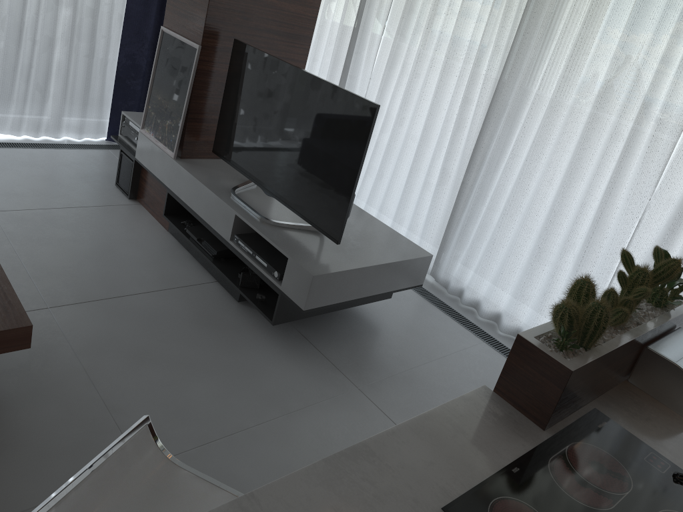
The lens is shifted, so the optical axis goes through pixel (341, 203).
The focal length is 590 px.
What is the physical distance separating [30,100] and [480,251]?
356cm

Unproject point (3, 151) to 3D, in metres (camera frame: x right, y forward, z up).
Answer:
(-2.46, 4.29, 0.38)

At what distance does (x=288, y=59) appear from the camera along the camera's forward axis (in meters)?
3.83

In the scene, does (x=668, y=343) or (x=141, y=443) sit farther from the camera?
(x=668, y=343)

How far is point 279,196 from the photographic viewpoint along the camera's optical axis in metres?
3.16

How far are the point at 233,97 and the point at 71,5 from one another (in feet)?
6.31

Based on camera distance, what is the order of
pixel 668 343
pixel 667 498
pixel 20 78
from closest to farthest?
pixel 667 498, pixel 668 343, pixel 20 78

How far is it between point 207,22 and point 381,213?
1.88 m

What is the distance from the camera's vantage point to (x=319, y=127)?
2.90 meters

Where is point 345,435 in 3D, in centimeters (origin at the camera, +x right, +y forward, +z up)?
(2, 250, -99)

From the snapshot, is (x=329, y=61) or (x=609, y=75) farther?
(x=329, y=61)

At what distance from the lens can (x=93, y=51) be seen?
15.2 feet

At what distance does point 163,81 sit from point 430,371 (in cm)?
236

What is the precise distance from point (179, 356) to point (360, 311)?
1176 mm

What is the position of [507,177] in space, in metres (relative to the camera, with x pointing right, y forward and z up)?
(1.03, 3.66, 0.16)

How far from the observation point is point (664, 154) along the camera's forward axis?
2985mm

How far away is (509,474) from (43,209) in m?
3.22

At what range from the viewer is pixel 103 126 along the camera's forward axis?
16.5ft

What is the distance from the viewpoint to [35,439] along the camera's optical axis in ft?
6.81

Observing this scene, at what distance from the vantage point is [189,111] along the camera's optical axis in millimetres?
3527

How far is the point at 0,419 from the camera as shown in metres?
2.12

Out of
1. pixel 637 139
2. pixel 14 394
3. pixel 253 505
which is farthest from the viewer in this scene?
pixel 637 139

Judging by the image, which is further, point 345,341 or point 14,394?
point 345,341
